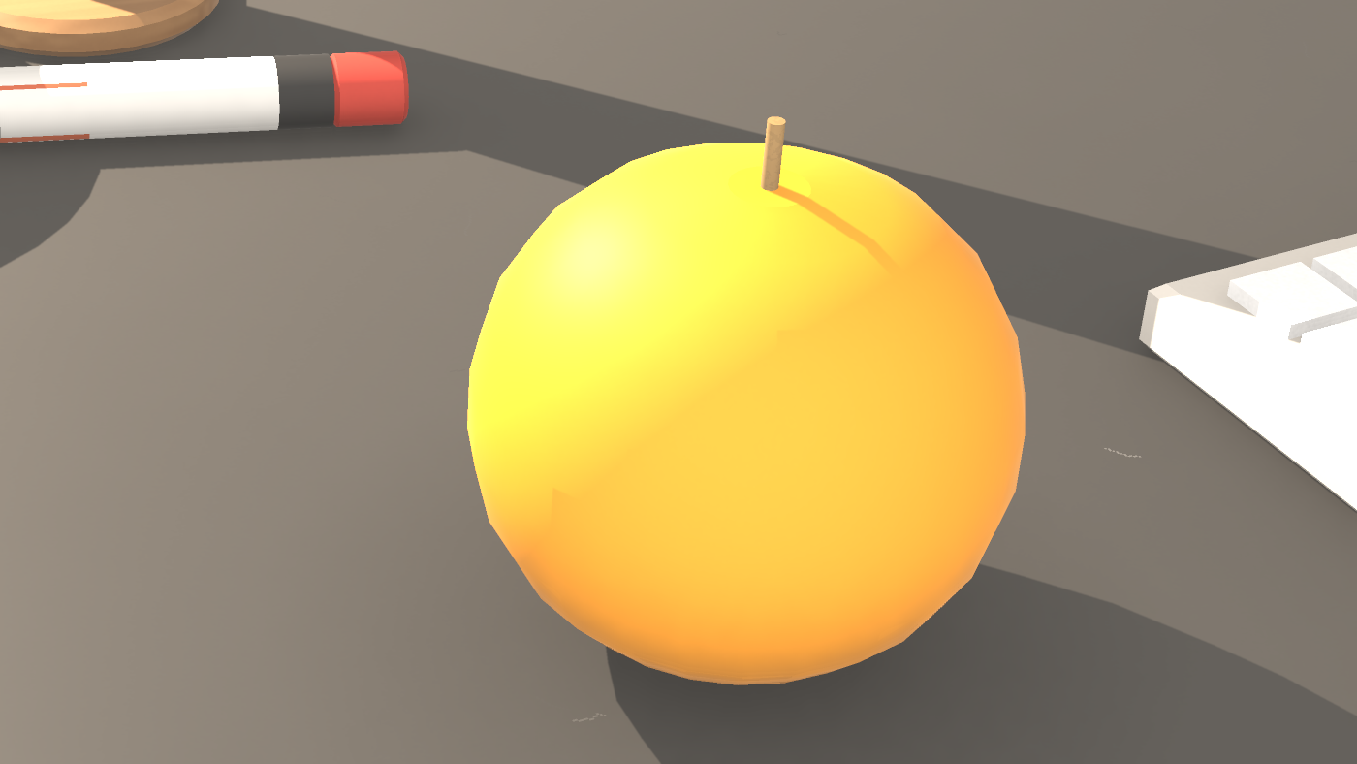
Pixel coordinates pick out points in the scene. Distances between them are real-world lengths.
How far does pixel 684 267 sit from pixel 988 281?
48 mm

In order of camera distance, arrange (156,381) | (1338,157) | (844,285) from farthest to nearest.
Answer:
(1338,157), (156,381), (844,285)

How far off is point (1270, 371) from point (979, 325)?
0.343ft

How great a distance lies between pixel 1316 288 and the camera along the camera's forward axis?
0.52 meters

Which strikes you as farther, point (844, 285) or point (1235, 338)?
point (1235, 338)

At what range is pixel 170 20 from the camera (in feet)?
1.95

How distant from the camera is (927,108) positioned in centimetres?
59.9

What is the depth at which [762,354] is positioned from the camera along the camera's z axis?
393mm

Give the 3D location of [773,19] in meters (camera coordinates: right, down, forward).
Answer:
(0.020, -0.076, 0.627)

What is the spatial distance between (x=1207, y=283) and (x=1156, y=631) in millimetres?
86

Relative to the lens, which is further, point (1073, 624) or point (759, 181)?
point (1073, 624)

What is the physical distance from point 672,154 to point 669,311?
0.04m

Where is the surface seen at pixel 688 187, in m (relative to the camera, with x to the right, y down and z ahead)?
(0.001, -0.027, 0.412)

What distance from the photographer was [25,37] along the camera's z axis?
58.5 centimetres

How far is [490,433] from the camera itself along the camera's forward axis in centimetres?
41.4

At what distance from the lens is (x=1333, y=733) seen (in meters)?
0.44

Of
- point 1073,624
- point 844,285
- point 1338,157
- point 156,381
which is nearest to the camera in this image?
point 844,285

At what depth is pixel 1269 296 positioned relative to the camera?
0.51 m

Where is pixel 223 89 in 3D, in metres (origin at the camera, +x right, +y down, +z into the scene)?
(-0.085, -0.055, 0.559)

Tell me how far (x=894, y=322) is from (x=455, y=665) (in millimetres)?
87

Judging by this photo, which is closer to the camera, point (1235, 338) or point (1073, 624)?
point (1073, 624)

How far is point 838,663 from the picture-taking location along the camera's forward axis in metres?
0.42

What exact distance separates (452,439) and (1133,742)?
0.12 meters
